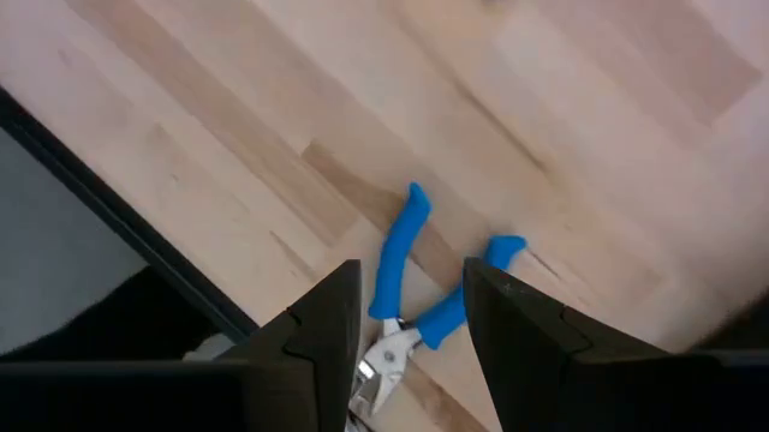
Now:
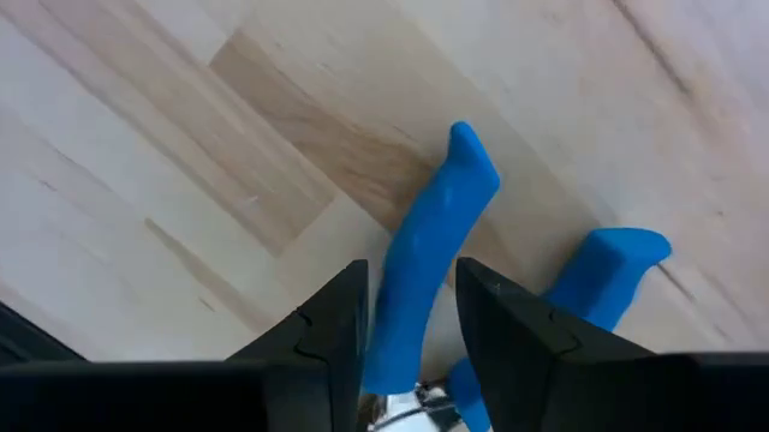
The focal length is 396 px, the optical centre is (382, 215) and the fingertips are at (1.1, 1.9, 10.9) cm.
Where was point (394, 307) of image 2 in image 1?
[384, 277]
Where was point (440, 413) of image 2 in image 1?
[411, 336]
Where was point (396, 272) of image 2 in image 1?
[383, 253]
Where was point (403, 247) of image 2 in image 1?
[389, 244]
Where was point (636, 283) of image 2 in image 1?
[509, 258]
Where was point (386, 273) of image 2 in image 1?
[381, 256]
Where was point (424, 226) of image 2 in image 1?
[398, 234]
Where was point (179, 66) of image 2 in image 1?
[290, 158]
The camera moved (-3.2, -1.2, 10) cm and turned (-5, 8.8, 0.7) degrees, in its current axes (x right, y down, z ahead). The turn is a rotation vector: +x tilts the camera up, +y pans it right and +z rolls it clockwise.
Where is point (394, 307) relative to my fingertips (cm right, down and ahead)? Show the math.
Match in image 1: (384, 277)
Lens distortion: small
Without the rotation = (384, 277) rotated by (5, -8.8, -0.7) degrees = (324, 243)
Parallax in x = 324 − 394 = -70 px
Pixels from centre = 324 − 382 = -58 px
Depth = (focal length × move right − pixels from centre × move ahead) / parallax = (396 × (-3.2) − (-58) × 10) / (-70) = (-1267.2 − (-580)) / (-70) = -687.2 / (-70) = 9.8 cm
Right of the camera = (x − centre x) × depth / focal length = (394 − 382) × 9.8 / 396 = 0.3 cm
Down from the camera = (y − centre y) × depth / focal length = (307 − 215) × 9.8 / 396 = 2.3 cm
From the fingertips = (right, down, depth) − fingertips = (0.3, 2.3, 9.8) − (1.1, 1.9, 10.9) = (-0.8, 0.4, -1.1) cm
Between the fingers? yes
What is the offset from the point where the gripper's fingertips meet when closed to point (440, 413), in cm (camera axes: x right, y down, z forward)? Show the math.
Match in image 1: (411, 336)
Lens distortion: small
Without the rotation = (411, 336) rotated by (5, -8.8, -0.7) degrees = (351, 299)
Parallax in y = 299 − 413 = -114 px
Pixels from centre = 299 − 215 = 84 px
Depth = (focal length × move down − pixels from centre × move ahead) / parallax = (396 × (-1.2) − 84 × 10) / (-114) = (-475.2 − 840) / (-114) = -1315.2 / (-114) = 11.5 cm
Right of the camera = (x − centre x) × depth / focal length = (440 − 382) × 11.5 / 396 = 1.7 cm
Down from the camera = (y − centre y) × depth / focal length = (413 − 215) × 11.5 / 396 = 5.8 cm
From the fingertips = (right, down, depth) − fingertips = (1.7, 5.8, 11.5) − (1.1, 1.9, 10.9) = (0.6, 3.9, 0.6) cm
Between the fingers? no
